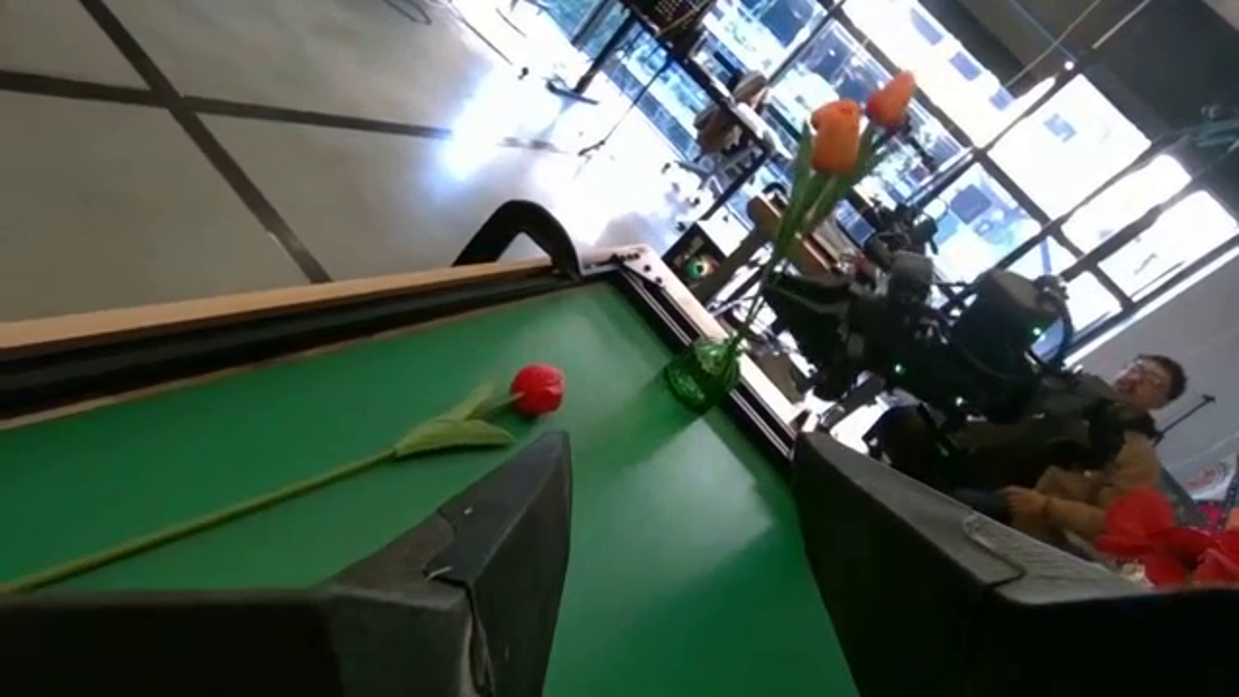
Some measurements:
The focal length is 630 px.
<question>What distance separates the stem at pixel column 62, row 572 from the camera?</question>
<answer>It's roughly 8.6 inches from the lens.</answer>
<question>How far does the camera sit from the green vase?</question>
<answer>It's about 24.4 inches away.</answer>
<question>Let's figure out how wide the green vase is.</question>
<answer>2.9 inches or so.</answer>
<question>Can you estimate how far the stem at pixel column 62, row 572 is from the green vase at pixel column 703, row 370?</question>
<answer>19.3 inches or so.</answer>
